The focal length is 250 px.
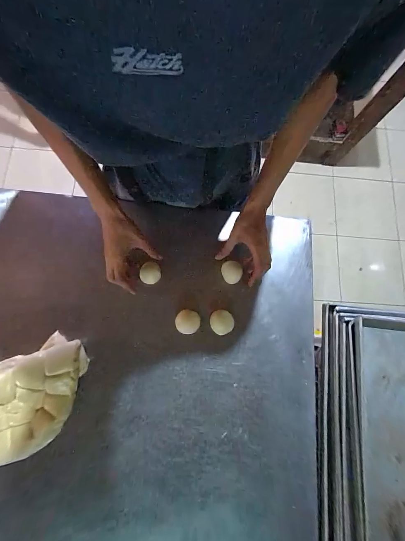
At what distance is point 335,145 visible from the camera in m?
1.38

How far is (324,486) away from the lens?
48.5cm

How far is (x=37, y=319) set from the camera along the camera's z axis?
1.809 ft

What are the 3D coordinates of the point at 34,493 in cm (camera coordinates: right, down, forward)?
(-29.8, 39.6, 44.7)

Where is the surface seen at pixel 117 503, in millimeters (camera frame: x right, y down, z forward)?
(-156, 426, 464)

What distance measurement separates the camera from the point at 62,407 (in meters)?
0.46

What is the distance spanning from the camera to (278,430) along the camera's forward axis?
1.638 ft

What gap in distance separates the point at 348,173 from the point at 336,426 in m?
1.75

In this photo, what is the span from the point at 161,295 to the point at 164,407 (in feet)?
0.73

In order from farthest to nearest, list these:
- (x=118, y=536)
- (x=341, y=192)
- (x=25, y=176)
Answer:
(x=341, y=192)
(x=25, y=176)
(x=118, y=536)

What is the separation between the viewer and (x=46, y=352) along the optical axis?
461 millimetres

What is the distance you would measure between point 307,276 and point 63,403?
0.56m

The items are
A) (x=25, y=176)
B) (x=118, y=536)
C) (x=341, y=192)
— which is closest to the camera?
(x=118, y=536)

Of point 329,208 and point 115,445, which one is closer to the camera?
point 115,445

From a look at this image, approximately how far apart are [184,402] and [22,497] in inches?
12.54

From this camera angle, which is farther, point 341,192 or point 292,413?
point 341,192

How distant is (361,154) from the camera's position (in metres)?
1.66

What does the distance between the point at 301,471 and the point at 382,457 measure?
0.471 feet

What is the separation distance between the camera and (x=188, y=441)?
48.6cm

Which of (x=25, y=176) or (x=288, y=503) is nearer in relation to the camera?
(x=288, y=503)

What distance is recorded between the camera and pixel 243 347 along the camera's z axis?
1.711ft

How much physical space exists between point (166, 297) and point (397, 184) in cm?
182.4

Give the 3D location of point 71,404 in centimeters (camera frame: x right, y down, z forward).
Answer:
(-24.8, 25.3, 47.2)
